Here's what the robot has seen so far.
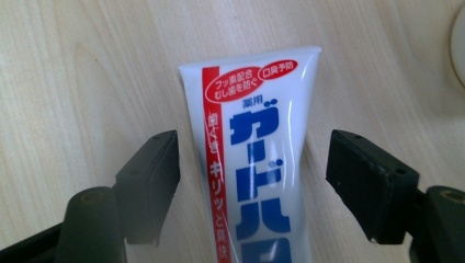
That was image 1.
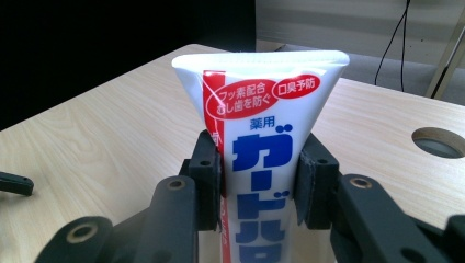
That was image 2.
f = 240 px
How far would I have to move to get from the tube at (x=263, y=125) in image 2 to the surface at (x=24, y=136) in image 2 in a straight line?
48.0 cm
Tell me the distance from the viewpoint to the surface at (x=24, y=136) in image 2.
39.7 cm
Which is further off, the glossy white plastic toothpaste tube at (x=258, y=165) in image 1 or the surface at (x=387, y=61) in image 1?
The surface at (x=387, y=61) in image 1
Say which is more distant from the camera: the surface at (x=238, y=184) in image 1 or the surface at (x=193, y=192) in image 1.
The surface at (x=193, y=192) in image 1
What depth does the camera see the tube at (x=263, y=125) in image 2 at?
7.9 cm
